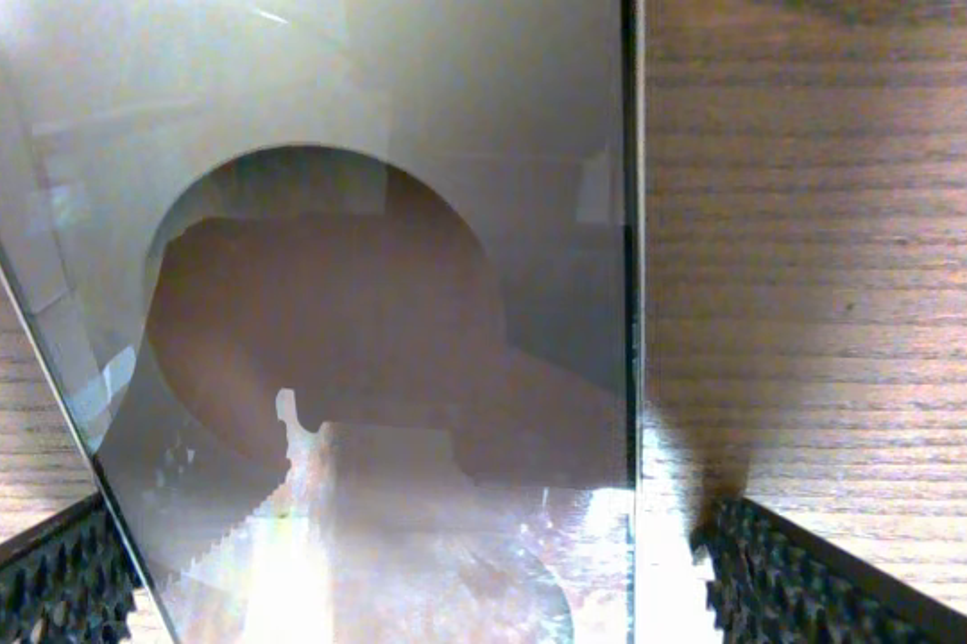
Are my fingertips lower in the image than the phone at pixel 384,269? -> Yes.
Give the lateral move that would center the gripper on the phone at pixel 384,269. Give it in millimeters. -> 6mm to the left, roughly.
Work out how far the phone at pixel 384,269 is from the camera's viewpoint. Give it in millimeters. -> Looks like 70mm.
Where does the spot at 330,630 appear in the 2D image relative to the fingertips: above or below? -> The spot at 330,630 appears below the fingertips in the 2D image.
